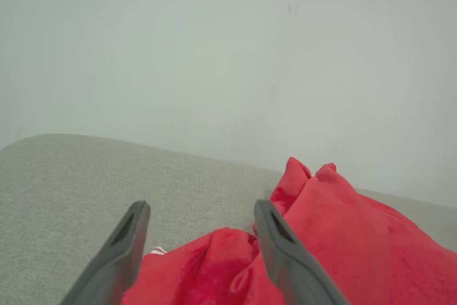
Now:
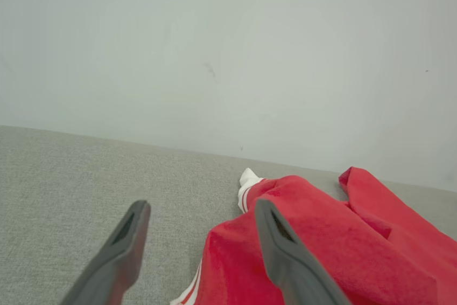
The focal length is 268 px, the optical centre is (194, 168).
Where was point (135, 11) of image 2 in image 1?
[207, 35]
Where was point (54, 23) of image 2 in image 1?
[135, 46]
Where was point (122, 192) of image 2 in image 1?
[206, 200]
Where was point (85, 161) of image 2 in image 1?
[170, 171]
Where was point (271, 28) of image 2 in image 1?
[336, 50]
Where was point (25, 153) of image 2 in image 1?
[120, 161]
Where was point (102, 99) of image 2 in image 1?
[170, 114]
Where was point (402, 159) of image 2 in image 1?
out of view
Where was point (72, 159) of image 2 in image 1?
[159, 169]
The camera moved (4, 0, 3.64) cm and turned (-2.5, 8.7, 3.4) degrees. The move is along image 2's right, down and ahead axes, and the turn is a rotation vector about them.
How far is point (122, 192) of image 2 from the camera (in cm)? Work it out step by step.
Match in image 1: (206, 200)
Lens distortion: small
Corrected for the turn = (206, 200) rotated by (2.5, -8.7, -3.4) degrees = (167, 189)
Parallax in x = 167 - 122 = 45 px
Pixels from centre = 167 - 194 = -27 px
Depth = (focal length * move right - pixels from centre * move ahead) / parallax = (268 * 4 - (-27) * 3.64) / 45 = (1072 - (-98.28)) / 45 = 1170.28 / 45 = 26.0 cm
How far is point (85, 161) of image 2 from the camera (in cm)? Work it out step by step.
Match in image 1: (170, 171)
Lens distortion: small
Corrected for the turn = (170, 171) rotated by (2.5, -8.7, -3.4) degrees = (128, 162)
Parallax in x = 128 - 85 = 43 px
Pixels from centre = 128 - 194 = -66 px
Depth = (focal length * move right - pixels from centre * move ahead) / parallax = (268 * 4 - (-66) * 3.64) / 43 = (1072 - (-240.24)) / 43 = 1312.24 / 43 = 30.5 cm
